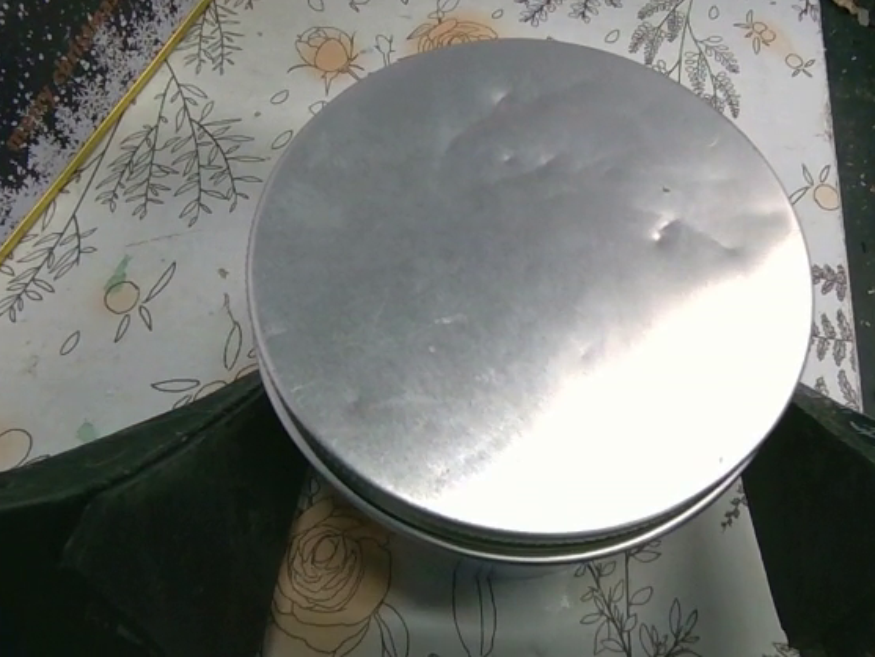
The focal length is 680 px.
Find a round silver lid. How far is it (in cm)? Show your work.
Location: (531, 275)
Edges: (253, 319), (808, 263)
Size in pixels = √((808 - 253)² + (319 - 263)²) = 558 px
True size ≈ 7.8 cm
Depth = focal length · true size / size in pixels = 680 · 7.8 / 558 = 9.5 cm
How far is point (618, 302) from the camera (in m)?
0.093
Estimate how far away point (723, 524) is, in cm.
14.5
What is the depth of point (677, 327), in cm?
9.3
